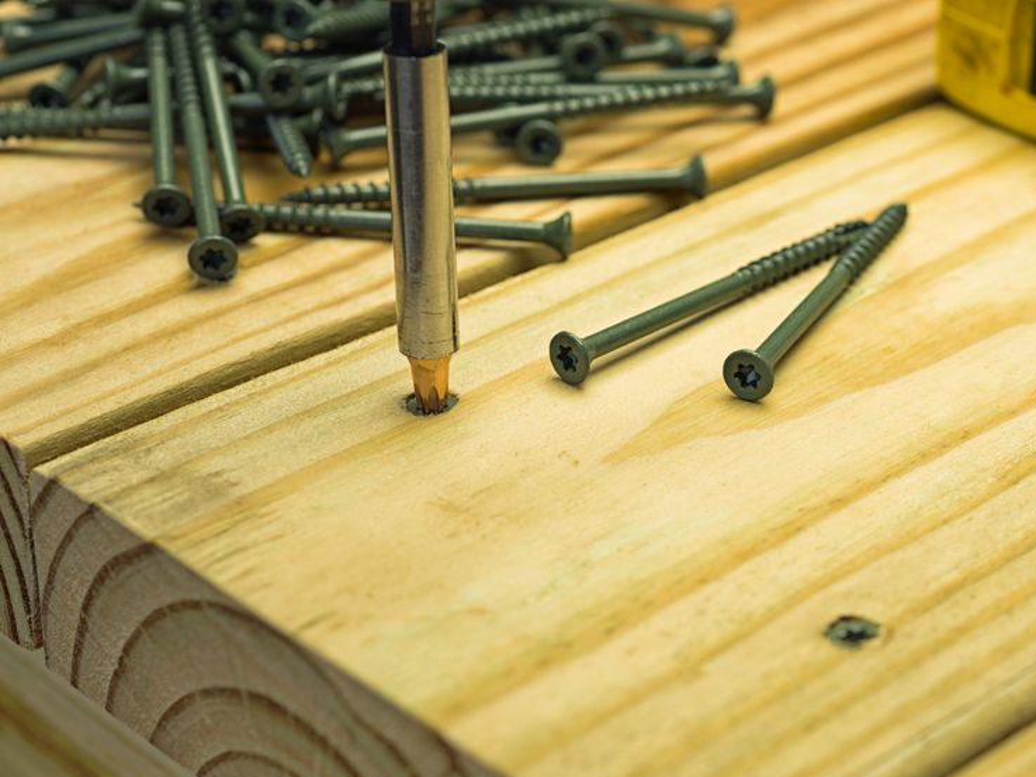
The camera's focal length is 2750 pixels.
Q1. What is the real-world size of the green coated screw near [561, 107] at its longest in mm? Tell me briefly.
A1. Around 73 millimeters long.

